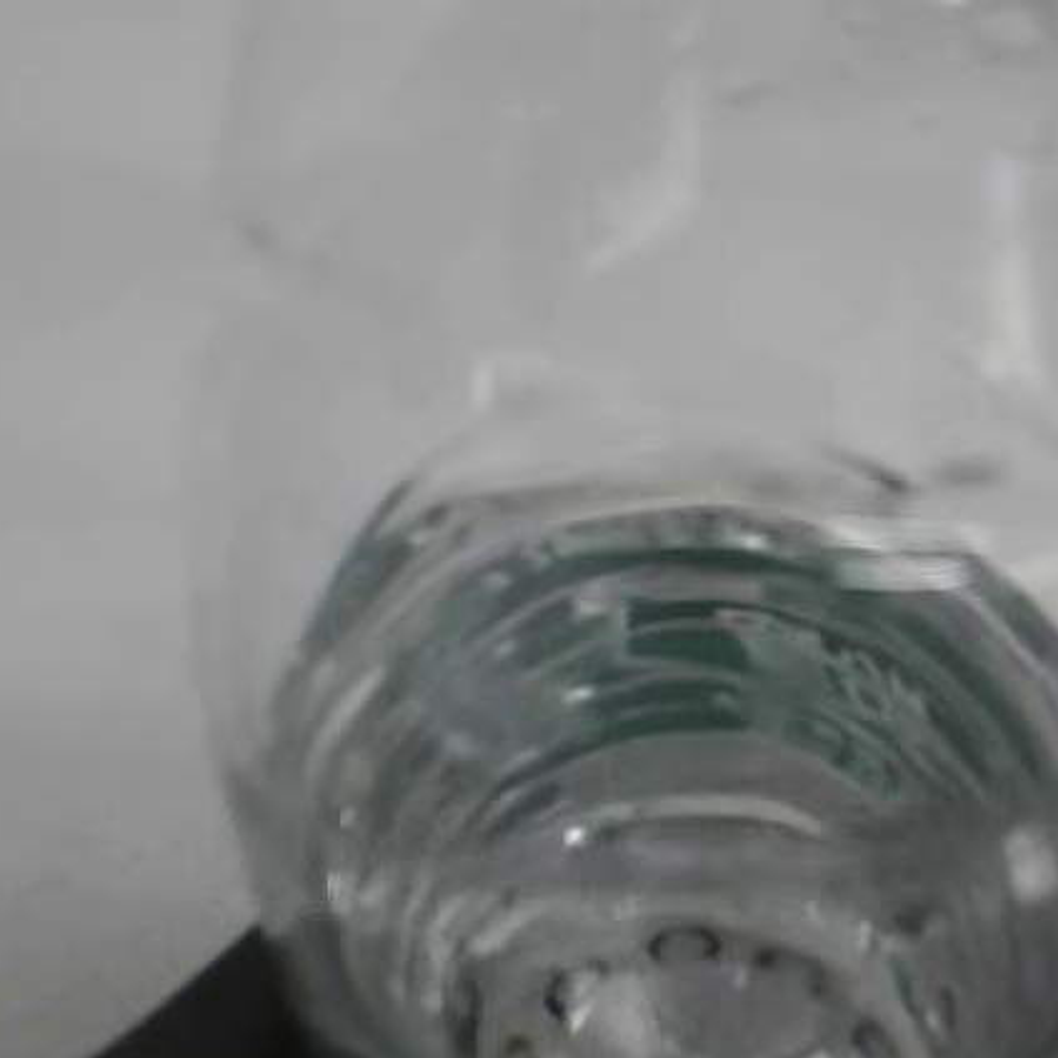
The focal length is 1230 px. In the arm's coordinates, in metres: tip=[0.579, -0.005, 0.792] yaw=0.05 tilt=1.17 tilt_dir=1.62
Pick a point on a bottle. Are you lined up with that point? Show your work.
Bottle: pixel (736, 626)
Where the gripper would land if lowered vertically: (683, 1008)
Offset right in the image ≈ 0.010 m
Offset up in the image ≈ 0.081 m
Image right, in the arm's axes = (cos(yaw), sin(yaw)) = (cos(0.05), sin(0.05)) = (0.999, 0.050)
Image up, in the arm's axes = (-sin(yaw), cos(yaw)) = (-0.050, 0.999)
Move = offset right × image right + offset up × image up = 0.010 × (0.999, 0.050) + 0.081 × (-0.050, 0.999) = (0.006, 0.081) m
Goal = tip + move = (0.579, -0.005) + (0.006, 0.081) = (0.585, 0.076) m
Length of the move = √(0.006² + 0.081²) = 0.081 m
Lined up (within 0.02 m)? 0.081 ≥ 0.02, so no
